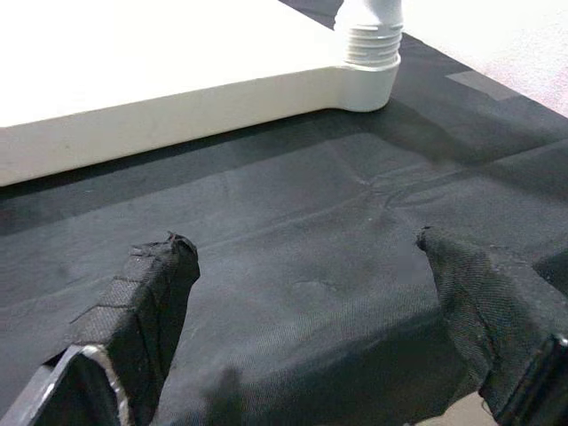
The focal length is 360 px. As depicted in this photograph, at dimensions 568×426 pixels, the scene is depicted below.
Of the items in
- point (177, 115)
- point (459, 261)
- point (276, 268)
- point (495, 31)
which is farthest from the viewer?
point (495, 31)

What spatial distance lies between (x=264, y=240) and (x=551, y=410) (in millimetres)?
142

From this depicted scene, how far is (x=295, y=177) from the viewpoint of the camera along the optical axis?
0.748 ft

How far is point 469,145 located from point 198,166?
0.636ft

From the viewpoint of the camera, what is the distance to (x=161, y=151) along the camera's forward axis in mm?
242

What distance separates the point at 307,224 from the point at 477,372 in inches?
4.97

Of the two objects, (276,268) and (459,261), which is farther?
(276,268)

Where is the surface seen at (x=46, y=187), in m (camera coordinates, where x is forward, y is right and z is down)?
(0.211, -0.142, -0.017)

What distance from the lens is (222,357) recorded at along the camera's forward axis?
0.15 meters

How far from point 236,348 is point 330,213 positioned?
90 millimetres

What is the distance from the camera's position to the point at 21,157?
209 mm

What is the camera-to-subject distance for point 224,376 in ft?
0.47

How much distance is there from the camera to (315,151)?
9.77 inches

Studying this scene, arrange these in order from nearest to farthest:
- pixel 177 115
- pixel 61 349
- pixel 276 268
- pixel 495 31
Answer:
pixel 61 349 → pixel 276 268 → pixel 177 115 → pixel 495 31

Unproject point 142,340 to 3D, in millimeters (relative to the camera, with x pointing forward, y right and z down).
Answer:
(71, -28, 24)

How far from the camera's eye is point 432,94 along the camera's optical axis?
31.4cm

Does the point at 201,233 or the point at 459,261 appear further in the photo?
the point at 201,233

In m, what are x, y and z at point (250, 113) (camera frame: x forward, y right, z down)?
(0.260, -0.025, -0.075)

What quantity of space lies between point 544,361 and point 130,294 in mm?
76

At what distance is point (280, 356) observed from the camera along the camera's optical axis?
15.0 centimetres

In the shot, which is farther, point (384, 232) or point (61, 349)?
point (384, 232)

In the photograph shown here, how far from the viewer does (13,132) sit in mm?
203

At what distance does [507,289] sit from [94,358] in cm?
7.6
